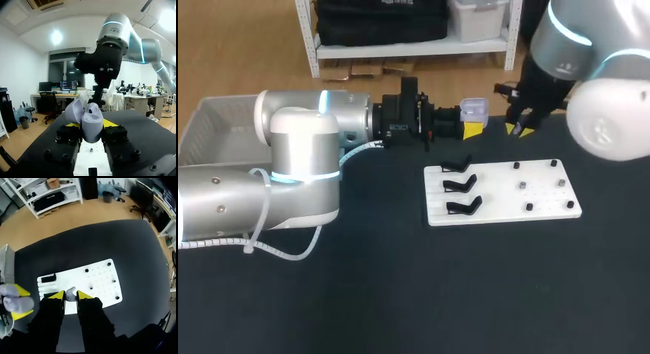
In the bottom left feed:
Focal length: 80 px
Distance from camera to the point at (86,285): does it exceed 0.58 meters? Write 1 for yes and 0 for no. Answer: 0
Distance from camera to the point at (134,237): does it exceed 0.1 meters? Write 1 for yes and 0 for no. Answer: 1
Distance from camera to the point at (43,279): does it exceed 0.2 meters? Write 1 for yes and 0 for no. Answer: 1
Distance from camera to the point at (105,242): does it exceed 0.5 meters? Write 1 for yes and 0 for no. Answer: 0
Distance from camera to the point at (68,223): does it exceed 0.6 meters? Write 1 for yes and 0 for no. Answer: 1
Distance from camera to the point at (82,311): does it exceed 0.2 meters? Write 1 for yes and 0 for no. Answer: 0
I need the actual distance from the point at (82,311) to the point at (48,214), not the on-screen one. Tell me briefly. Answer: Roughly 1.983 meters.
